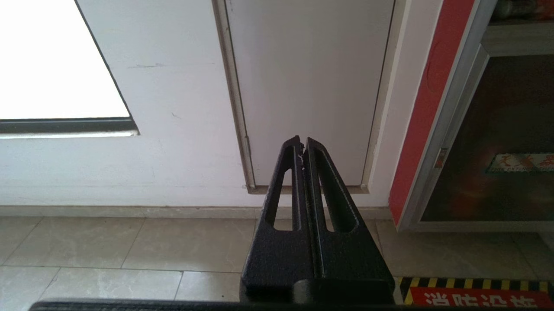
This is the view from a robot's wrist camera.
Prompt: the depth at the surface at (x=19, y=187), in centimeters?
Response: 142.4 cm

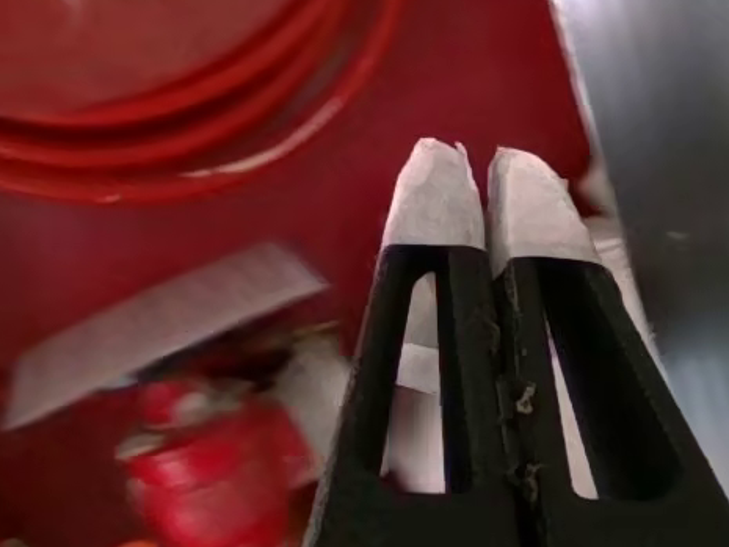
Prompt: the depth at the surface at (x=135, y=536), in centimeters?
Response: 71.1 cm

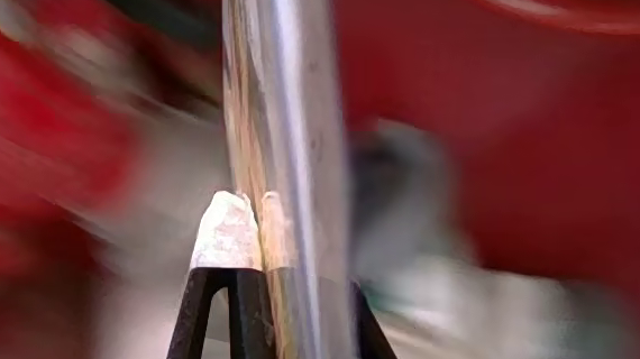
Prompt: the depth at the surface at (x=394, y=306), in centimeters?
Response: 43.7 cm

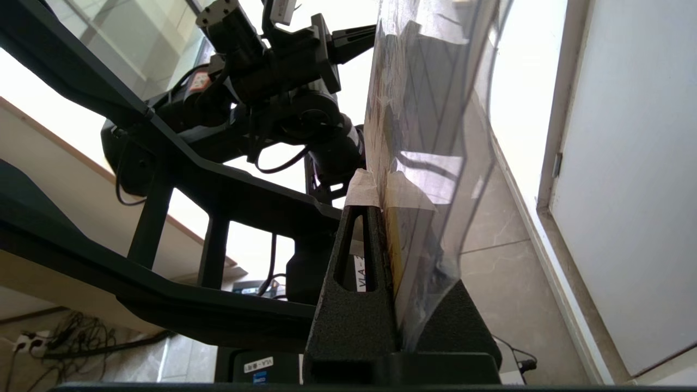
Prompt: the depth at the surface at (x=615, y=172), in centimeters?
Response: 66.8 cm

